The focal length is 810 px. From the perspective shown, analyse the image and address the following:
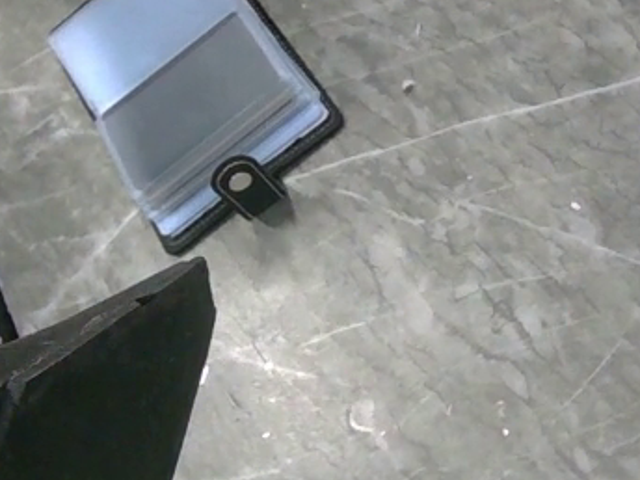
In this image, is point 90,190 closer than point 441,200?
No

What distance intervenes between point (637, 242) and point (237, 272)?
0.588ft

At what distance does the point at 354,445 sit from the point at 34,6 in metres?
0.310

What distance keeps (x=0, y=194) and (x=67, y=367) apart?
374 mm

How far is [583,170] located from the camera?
1.076 feet

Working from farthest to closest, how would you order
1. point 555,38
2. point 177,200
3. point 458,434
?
1. point 177,200
2. point 555,38
3. point 458,434

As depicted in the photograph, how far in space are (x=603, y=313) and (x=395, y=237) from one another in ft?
0.315

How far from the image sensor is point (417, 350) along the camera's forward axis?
13.34 inches

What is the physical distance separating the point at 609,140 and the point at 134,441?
0.855 feet

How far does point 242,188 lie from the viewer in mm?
355

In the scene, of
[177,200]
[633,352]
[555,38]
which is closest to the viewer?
[633,352]

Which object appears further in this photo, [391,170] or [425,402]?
[391,170]

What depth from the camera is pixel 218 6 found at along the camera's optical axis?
0.412 meters

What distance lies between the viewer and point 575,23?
0.345 meters

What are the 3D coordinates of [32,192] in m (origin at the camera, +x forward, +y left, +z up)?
(0.444, 0.145, 0.025)

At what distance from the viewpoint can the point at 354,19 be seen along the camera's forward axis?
1.287 ft

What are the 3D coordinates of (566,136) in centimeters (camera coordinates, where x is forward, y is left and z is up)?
(33.5, -10.6, 4.4)

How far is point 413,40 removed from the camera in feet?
1.234

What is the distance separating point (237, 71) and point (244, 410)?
0.511 ft

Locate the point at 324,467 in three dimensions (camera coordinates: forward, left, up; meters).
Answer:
(0.343, -0.003, -0.093)

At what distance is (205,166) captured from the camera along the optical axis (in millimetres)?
390

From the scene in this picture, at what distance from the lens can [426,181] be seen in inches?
14.00

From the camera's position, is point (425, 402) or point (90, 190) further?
point (90, 190)
